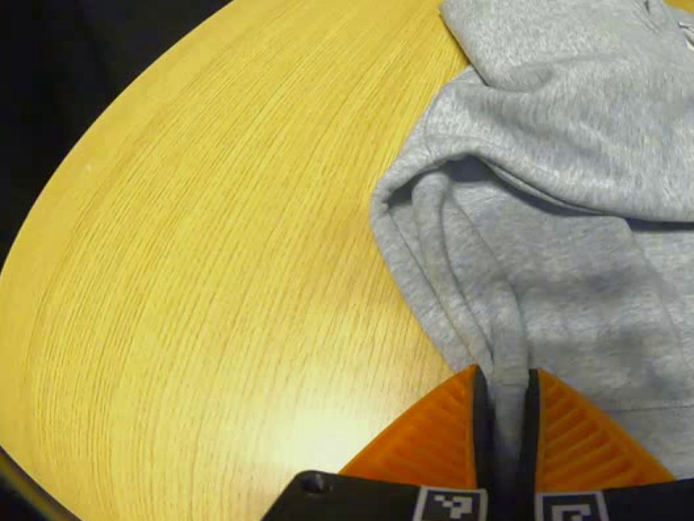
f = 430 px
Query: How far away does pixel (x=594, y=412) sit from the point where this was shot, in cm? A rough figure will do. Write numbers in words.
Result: Ten centimetres
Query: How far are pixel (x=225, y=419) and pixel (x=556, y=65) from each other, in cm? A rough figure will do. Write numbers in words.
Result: Twenty-four centimetres
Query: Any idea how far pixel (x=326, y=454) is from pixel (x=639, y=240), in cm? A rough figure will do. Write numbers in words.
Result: Seventeen centimetres
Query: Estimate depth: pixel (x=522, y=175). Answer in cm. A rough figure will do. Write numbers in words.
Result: Sixteen centimetres
